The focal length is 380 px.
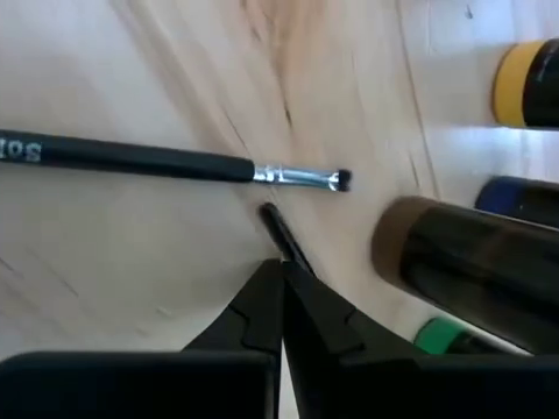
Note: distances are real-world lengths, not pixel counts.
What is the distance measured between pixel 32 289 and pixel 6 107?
36 mm

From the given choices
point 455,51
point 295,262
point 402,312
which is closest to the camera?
point 295,262

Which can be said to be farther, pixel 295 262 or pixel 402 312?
pixel 402 312

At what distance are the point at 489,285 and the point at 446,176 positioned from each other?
0.048m

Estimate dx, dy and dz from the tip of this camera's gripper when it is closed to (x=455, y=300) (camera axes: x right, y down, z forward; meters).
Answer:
(0.053, 0.009, 0.011)

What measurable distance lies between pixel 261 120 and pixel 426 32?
6.5 centimetres

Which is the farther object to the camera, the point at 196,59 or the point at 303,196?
the point at 303,196

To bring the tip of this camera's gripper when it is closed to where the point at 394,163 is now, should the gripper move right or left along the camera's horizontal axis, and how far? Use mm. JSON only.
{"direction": "right", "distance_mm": 36}

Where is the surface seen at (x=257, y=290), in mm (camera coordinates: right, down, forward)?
(-5, 18, 83)

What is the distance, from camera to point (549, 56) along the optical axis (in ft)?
0.478

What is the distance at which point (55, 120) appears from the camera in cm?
6.8

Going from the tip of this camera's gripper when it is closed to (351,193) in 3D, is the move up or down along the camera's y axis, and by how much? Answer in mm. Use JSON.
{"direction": "up", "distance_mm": 24}

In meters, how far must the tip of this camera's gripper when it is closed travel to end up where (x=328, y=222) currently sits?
0.022

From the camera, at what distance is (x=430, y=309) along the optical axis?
166mm

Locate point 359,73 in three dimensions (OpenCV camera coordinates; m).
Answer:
(0.022, -0.038, 0.109)

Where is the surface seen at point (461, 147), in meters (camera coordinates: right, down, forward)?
(0.067, -0.023, 0.147)

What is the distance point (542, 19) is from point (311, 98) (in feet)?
0.384

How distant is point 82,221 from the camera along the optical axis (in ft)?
0.248

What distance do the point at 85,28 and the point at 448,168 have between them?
5.00 inches

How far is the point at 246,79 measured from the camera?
0.293 ft

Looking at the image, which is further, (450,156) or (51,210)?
(450,156)

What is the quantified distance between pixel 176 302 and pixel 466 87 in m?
0.122

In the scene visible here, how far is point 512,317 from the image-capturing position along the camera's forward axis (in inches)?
4.29

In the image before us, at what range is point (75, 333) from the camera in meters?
0.080

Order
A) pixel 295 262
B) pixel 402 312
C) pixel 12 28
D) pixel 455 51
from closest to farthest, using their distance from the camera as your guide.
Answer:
pixel 12 28
pixel 295 262
pixel 455 51
pixel 402 312

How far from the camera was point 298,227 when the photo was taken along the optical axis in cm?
11.0

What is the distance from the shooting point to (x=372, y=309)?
0.141 m
